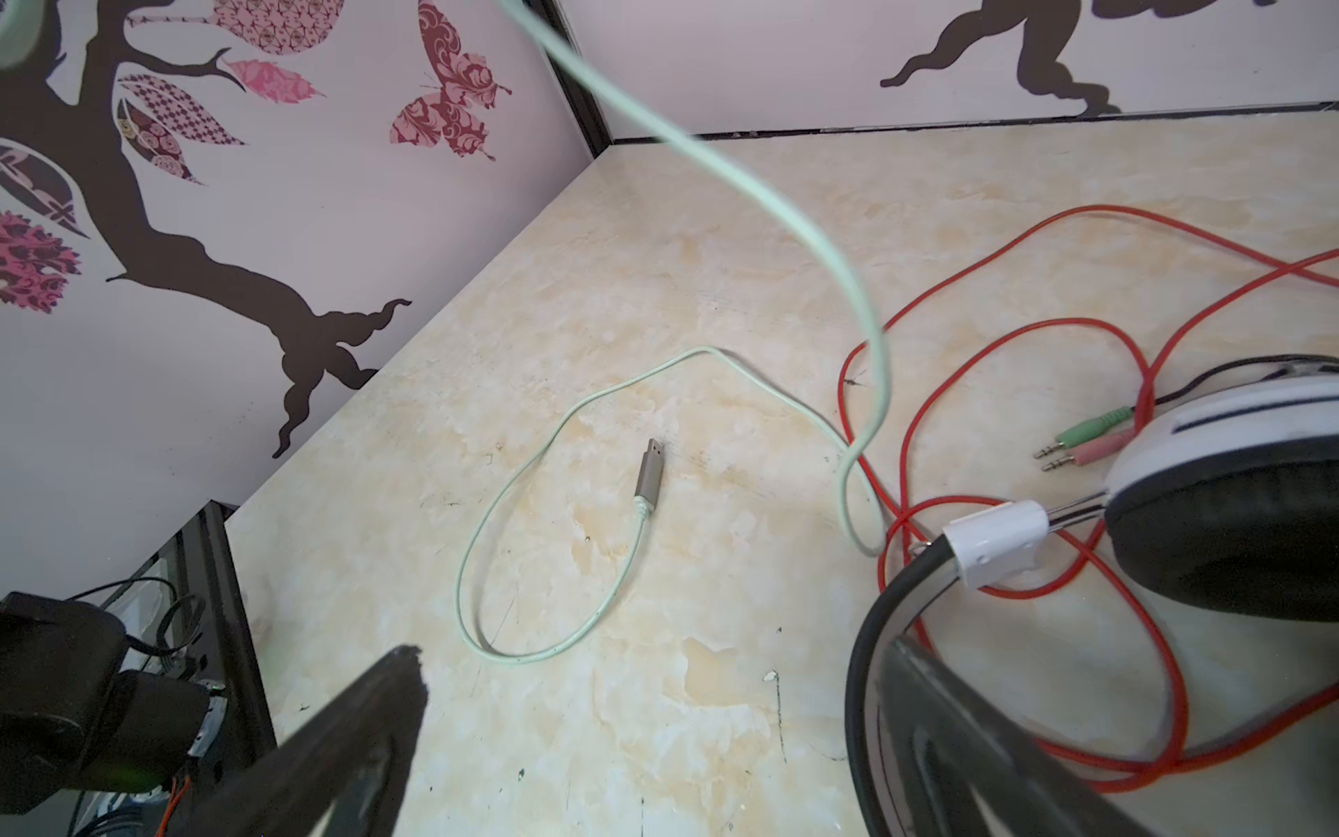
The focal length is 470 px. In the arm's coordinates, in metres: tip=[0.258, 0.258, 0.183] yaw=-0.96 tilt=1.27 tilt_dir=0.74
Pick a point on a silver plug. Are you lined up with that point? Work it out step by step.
Silver plug: pixel (653, 460)
Spot straight below the gripper: (792, 787)
Error right in the image ~ -0.057 m
Error up in the image ~ 0.172 m
Image right, in the arm's axes = (cos(yaw), sin(yaw)) = (cos(-0.96), sin(-0.96)) = (0.574, -0.819)
Image up, in the arm's axes = (-sin(yaw), cos(yaw)) = (0.819, 0.574)
Move = error right * image right + error up * image up = -0.057 * (0.574, -0.819) + 0.172 * (0.819, 0.574) = (0.108, 0.145) m
Target = tip + move = (0.258, 0.258) + (0.108, 0.145) = (0.366, 0.403) m
Distance to move = sqrt(0.108**2 + 0.145**2) = 0.181 m
Lined up (within 0.02 m)? 0.181 >= 0.02, so no
